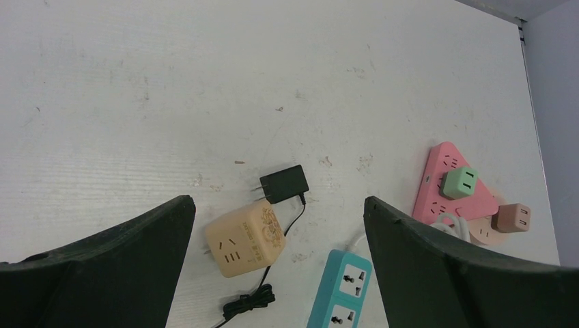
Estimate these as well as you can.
Verify: width of the black adapter at pixel (284, 184) > 2 centimeters? True or false?
Answer: True
Which of the tan plug at pixel (244, 235) and the green plug at pixel (459, 181) is at the front, depth-wise?
Answer: tan plug
